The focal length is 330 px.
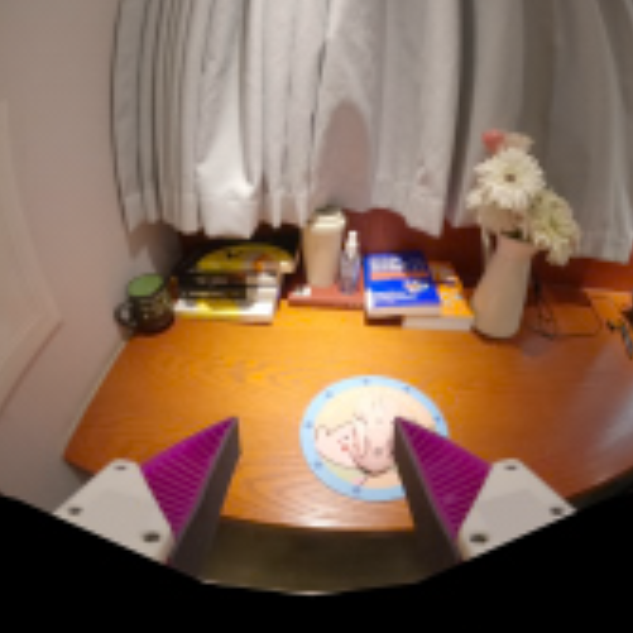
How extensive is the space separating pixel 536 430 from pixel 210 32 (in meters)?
0.840

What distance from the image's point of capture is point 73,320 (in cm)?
44.1

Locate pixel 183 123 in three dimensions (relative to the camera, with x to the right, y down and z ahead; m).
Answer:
(-0.214, -0.308, 0.436)

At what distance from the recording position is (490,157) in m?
0.457

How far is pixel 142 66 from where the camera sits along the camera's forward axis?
40.9 centimetres

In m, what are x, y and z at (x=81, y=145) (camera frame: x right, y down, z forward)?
(-0.386, -0.272, 0.382)

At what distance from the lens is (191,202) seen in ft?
1.666

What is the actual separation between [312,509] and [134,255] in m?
0.578

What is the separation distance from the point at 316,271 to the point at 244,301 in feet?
0.534

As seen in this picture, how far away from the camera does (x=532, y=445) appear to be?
0.414m

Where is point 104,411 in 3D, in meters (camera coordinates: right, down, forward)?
(-0.360, 0.169, 0.464)

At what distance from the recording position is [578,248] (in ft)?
1.426

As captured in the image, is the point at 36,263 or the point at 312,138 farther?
the point at 312,138

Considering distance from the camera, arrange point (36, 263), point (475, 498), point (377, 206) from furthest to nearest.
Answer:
point (377, 206)
point (36, 263)
point (475, 498)

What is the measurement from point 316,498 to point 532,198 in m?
0.524

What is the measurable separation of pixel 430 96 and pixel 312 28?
0.223m

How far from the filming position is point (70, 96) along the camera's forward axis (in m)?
0.311

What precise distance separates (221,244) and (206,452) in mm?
685

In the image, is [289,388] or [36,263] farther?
[289,388]

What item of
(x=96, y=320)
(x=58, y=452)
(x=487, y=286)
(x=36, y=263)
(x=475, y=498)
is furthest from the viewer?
(x=487, y=286)

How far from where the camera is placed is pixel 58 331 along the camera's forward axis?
1.322ft

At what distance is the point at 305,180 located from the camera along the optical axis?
0.532 m

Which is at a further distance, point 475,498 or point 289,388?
point 289,388
